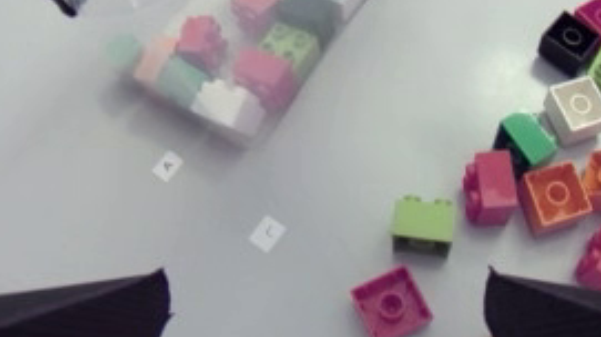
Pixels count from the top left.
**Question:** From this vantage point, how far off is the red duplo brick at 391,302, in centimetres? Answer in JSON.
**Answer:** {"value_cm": 25}

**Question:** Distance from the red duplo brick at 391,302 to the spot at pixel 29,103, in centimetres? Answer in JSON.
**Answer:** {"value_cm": 33}

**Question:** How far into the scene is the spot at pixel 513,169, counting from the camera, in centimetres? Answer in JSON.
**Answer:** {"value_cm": 27}

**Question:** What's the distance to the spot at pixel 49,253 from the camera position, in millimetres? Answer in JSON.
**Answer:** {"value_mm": 313}

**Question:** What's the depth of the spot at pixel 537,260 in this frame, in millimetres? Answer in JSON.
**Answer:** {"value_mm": 253}

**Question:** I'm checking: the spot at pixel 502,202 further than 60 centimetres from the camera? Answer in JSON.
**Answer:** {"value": false}

